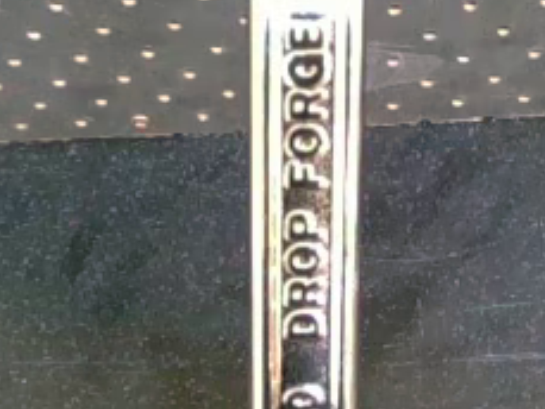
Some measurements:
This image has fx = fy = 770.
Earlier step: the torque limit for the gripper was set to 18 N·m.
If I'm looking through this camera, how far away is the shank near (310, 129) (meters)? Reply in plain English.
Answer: The distance between the lens and the shank near (310, 129) is 0.080 m.
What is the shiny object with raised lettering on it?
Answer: A metal tool handle, likely a wrench
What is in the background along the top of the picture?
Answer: A surface covered in small pale dots
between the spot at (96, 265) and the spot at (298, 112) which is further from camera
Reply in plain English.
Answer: Out of the spot at (96, 265) and the spot at (298, 112), the one further from the camera is the spot at (96, 265).
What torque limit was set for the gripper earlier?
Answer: The torque limit was set to 18 N·m.
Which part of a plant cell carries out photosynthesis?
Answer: The chloroplast
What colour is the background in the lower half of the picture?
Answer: It is dark grey, close to black.
